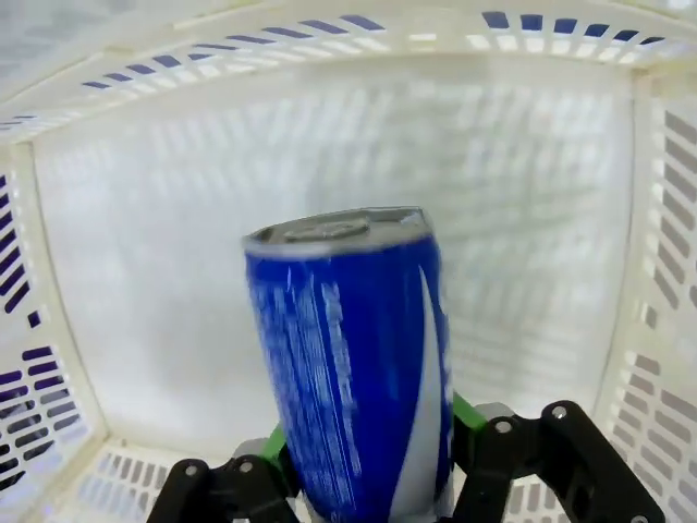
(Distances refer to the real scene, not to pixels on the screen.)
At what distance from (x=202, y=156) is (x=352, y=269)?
0.14 metres

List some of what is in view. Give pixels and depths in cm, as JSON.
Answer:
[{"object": "blue can", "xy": [350, 369], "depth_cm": 8.1}]

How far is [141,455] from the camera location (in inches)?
9.78

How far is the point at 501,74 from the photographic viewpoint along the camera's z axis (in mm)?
145

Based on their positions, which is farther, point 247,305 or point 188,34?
point 247,305

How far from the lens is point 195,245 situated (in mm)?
193

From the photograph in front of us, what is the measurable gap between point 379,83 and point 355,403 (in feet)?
0.43

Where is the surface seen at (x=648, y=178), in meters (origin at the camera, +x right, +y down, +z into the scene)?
(0.136, -0.048, 0.142)

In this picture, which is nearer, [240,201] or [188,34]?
[188,34]

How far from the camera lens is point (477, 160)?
0.16m

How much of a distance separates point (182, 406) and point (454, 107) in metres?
0.24

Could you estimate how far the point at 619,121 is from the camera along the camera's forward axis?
0.14 meters

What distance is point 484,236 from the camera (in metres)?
0.17

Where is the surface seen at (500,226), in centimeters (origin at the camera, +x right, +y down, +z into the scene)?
(6.6, -2.6, 17.0)

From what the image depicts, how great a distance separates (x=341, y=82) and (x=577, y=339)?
0.17 meters

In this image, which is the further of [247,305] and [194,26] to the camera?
[247,305]

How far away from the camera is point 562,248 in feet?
0.56

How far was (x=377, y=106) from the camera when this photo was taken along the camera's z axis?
0.16 metres
